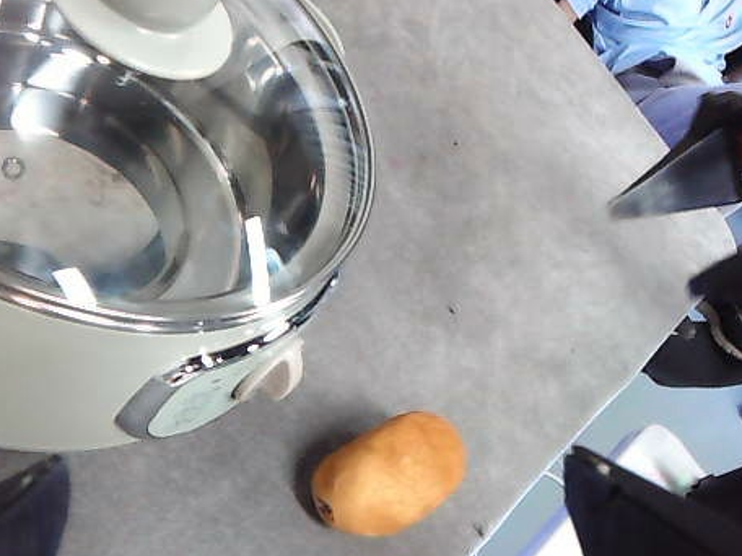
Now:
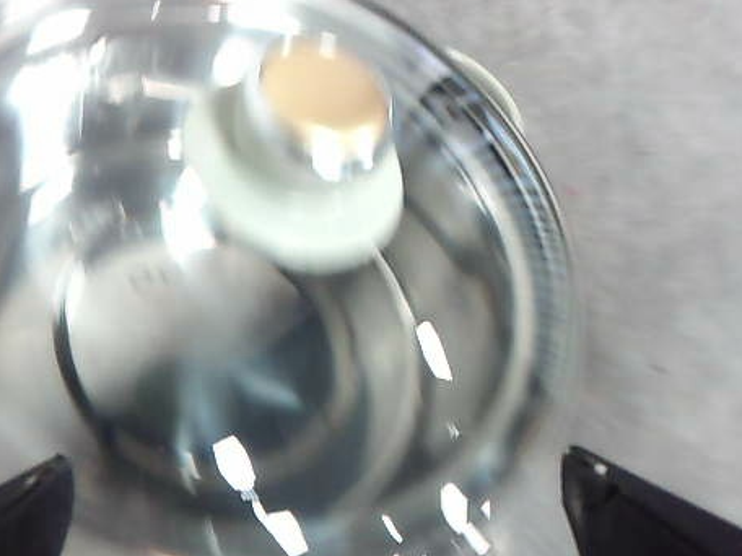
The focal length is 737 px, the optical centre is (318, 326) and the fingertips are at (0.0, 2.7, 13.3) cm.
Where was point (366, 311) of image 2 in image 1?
[202, 212]
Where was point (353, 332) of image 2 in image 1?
[189, 235]
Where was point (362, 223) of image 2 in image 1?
[194, 54]
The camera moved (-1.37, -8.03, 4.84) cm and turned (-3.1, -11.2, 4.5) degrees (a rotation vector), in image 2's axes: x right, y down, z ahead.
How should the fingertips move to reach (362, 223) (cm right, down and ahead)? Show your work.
Same point in image 1: (194, 54)
Lens distortion: small
Without the rotation = (194, 54) rotated by (3.1, 11.2, -4.5) degrees = (315, 18)
Parallax in y = 18 - 223 = -205 px
Pixels from centre = 18 - 326 = -308 px
Depth = (focal length × move down - pixels from centre × move ahead) / parallax = (737 × (-8.03) - (-308) × 4.84) / (-205) = (-5918.11 - (-1490.72)) / (-205) = -4427.39 / (-205) = 21.6 cm
Right of the camera = (x - centre x) × depth / focal length = (362 - 318) × 21.6 / 737 = 1.3 cm
Down from the camera = (y - centre y) × depth / focal length = (223 - 326) × 21.6 / 737 = -3.0 cm
From the fingertips = (right, down, depth) - fingertips = (1.3, -3.0, 21.6) - (0.0, 2.7, 13.3) = (1.3, -5.7, 8.3) cm
Would the fingertips close on that exact spot? no
